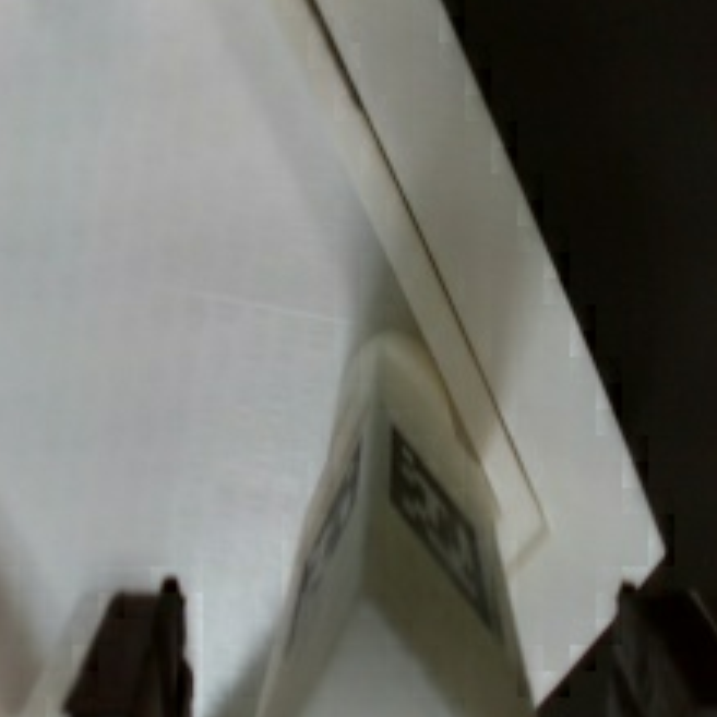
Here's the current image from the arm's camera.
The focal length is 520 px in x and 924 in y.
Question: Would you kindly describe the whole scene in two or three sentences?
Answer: A broad, smooth whitish surface fills the left side, bordered by a pale strip with a thin dark line running diagonally along it, and the area beyond on the right is nearly black. At the bottom, a pale angular piece with a rounded top carries patterned black-and-white markers on two faces. Dark shapes, probably parts of the gripper, show at the lower left and lower right corners.

Question: Please compute the straight-line distance between pixel (27, 554) and the point at pixel (420, 515). Give it in cm. Reply in plain English.
Answer: About 13.3cm apart.

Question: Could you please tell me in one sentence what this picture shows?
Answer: It is a blurry close-up of a pale, angular piece with black-and-white markers on two of its faces, next to a broad whitish surface with a straight-edged border.

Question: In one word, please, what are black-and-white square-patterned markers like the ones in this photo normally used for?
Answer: Tracking

Question: What's the camera depth reading for the point at pixel (420, 515) (cm)? Reply in plain English.
Answer: Estimated at 8.3cm.

Question: What is the depth value of pixel (518, 440) (cm)? Reply in plain English.
Answer: Approximately 12.0cm.

